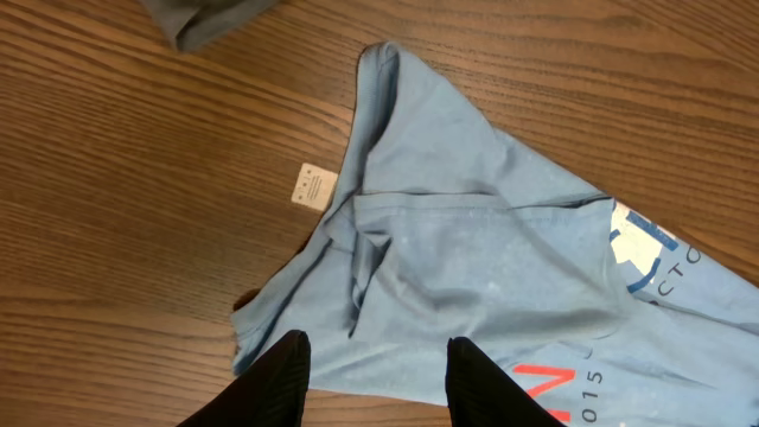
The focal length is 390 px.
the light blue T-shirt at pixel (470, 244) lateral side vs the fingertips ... right
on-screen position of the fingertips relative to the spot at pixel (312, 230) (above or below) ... below
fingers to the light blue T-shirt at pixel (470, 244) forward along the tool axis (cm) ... 17
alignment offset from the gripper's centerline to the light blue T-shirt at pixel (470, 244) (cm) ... right: 6, then down: 7
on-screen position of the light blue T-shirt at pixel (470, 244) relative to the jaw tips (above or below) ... above
